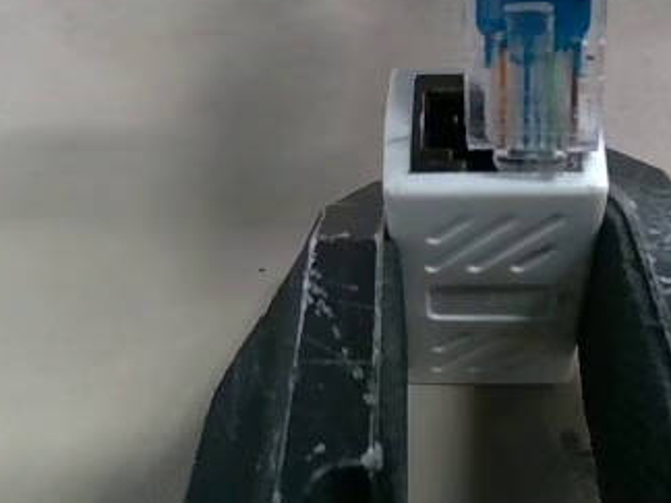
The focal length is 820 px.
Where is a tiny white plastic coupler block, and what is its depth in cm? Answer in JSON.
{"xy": [493, 243], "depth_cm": 8.1}
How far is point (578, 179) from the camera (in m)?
0.077
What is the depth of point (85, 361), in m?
0.094
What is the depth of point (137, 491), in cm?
8.5
